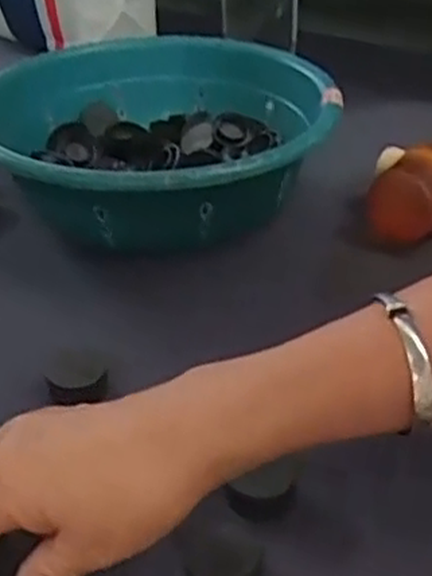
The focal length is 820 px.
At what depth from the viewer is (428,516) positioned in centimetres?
39.3

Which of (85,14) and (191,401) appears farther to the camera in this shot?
(85,14)

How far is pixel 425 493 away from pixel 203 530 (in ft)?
0.375

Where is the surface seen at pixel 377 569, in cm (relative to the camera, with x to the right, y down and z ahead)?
(7.5, 13.0, 36.9)

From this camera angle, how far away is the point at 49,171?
52.2cm

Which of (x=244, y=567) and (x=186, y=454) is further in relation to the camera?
(x=244, y=567)

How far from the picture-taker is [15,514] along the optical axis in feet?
1.009

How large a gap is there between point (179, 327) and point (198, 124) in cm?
19.8

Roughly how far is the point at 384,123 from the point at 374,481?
0.505m

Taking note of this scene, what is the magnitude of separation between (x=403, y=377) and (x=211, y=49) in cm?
47.8

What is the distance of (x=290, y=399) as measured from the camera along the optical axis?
0.306 meters

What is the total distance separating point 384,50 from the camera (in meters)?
1.049

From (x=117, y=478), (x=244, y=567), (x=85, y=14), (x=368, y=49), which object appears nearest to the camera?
(x=117, y=478)

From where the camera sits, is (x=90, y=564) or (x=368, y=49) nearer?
(x=90, y=564)

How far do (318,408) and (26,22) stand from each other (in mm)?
768

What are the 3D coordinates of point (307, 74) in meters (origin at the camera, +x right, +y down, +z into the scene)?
(0.071, -0.165, 0.660)

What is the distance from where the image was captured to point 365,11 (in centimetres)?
102.5

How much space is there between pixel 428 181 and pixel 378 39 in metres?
0.530

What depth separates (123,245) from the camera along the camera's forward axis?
1.875 feet

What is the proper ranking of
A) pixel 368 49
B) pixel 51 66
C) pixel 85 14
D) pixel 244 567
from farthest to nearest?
1. pixel 368 49
2. pixel 85 14
3. pixel 51 66
4. pixel 244 567

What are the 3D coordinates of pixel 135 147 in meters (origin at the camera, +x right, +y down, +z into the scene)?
(-0.065, -0.112, 0.679)

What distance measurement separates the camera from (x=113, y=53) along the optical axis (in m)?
0.742

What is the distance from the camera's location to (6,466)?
307 millimetres
